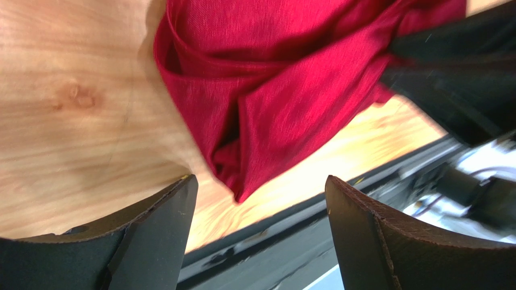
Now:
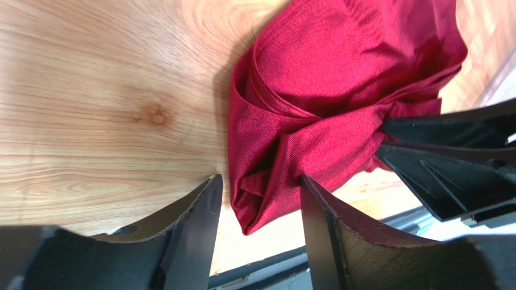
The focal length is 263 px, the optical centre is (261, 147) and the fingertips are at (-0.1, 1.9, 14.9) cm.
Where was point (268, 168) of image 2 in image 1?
[238, 136]
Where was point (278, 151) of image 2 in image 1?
[240, 116]
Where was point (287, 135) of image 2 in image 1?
[244, 97]
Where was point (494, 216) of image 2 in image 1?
out of view
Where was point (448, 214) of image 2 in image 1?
[479, 138]
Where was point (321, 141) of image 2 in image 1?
[297, 90]
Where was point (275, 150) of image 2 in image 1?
[237, 116]
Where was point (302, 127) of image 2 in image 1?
[265, 82]
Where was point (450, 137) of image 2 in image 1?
[481, 42]
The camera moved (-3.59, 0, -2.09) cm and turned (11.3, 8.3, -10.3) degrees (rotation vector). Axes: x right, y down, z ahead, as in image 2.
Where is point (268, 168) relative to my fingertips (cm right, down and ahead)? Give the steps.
In image 1: (238, 136)
Lens distortion: small
Without the rotation = (238, 136) rotated by (-11.3, -8.3, 10.3) degrees = (196, 181)
Disparity in x = 196 - 268 = -72 px
Pixels from centre = 196 - 261 = -65 px
Depth = (focal length * move right - pixels from centre * move ahead) / disparity = (263 * (-3.59) - (-65) * (-2.09)) / (-72) = (-944.17 - 135.85) / (-72) = -1080.02 / (-72) = 15.0 cm
Right of the camera = (x - centre x) * depth / focal length = (268 - 261) * 15.0 / 263 = 0.4 cm
Down from the camera = (y - centre y) * depth / focal length = (168 - 147) * 15.0 / 263 = 1.2 cm
From the fingertips = (right, down, depth) - fingertips = (0.4, 1.2, 15.0) - (-0.1, 1.9, 14.9) = (0.5, -0.7, 0.1) cm
If I closed now, would that point be between the fingertips? maybe
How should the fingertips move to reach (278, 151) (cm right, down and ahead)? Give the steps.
In image 1: (240, 116)
Lens distortion: small
Without the rotation = (240, 116) rotated by (-11.3, -8.3, 10.3) degrees = (203, 161)
Disparity in x = 203 - 278 = -75 px
Pixels from centre = 203 - 261 = -58 px
Depth = (focal length * move right - pixels from centre * move ahead) / disparity = (263 * (-3.59) - (-58) * (-2.09)) / (-75) = (-944.17 - 121.22) / (-75) = -1065.39 / (-75) = 14.2 cm
Right of the camera = (x - centre x) * depth / focal length = (278 - 261) * 14.2 / 263 = 0.9 cm
Down from the camera = (y - centre y) * depth / focal length = (151 - 147) * 14.2 / 263 = 0.2 cm
From the fingertips = (right, down, depth) - fingertips = (0.9, 0.2, 14.2) - (-0.1, 1.9, 14.9) = (1.0, -1.7, -0.7) cm
If I closed now, would that point be between the fingertips? maybe
